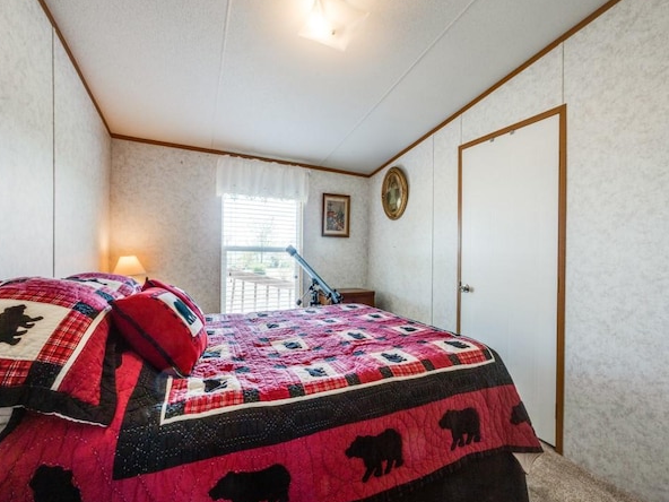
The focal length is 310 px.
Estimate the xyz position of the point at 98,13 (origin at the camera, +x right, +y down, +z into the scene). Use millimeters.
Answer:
(-1243, -1257, 1685)

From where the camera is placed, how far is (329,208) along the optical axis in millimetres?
3971

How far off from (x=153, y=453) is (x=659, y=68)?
2.62 meters

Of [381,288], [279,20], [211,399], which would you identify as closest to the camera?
[211,399]

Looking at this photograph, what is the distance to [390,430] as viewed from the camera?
3.49ft

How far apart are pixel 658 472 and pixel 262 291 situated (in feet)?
10.9

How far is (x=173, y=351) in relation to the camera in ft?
3.81

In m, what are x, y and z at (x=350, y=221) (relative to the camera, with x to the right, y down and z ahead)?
(0.23, -0.40, 4.14)

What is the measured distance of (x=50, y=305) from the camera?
0.93m

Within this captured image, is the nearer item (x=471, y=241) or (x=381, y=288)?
(x=471, y=241)

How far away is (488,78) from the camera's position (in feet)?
7.57

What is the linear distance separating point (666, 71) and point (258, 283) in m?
3.52

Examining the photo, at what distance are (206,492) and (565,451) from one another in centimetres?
211

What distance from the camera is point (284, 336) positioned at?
176 centimetres

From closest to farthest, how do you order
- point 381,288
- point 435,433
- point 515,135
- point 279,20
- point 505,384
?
point 435,433
point 505,384
point 279,20
point 515,135
point 381,288

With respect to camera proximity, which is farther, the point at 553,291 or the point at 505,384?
the point at 553,291

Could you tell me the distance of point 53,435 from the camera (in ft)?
2.54

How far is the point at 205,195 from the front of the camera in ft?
11.0

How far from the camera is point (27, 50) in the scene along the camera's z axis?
1.44 m

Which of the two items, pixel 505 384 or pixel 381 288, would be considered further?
pixel 381 288

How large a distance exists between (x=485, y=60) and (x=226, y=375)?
8.24ft

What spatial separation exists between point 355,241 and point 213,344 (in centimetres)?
281

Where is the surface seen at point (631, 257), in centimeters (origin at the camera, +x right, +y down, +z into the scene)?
(159, 3, 157)
